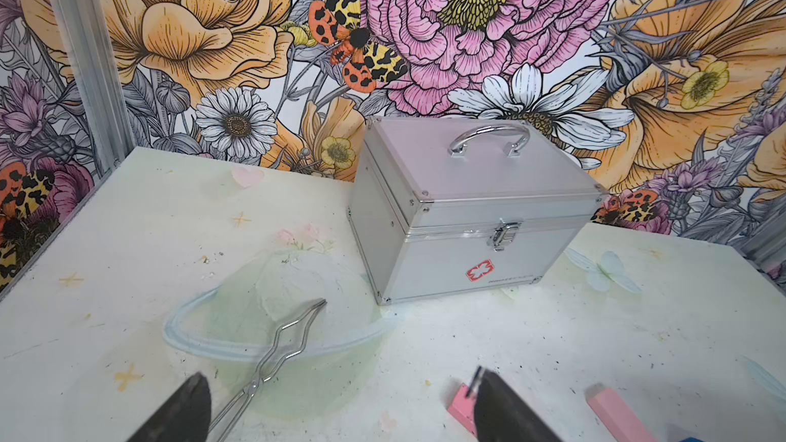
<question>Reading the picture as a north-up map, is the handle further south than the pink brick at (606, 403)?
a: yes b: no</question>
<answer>b: no</answer>
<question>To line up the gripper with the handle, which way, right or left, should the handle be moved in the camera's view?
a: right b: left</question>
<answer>b: left</answer>
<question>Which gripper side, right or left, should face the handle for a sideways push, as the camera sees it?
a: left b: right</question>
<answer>b: right</answer>
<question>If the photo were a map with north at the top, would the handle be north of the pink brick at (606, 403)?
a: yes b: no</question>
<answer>a: yes</answer>
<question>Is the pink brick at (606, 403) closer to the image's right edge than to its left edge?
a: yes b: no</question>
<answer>a: yes</answer>
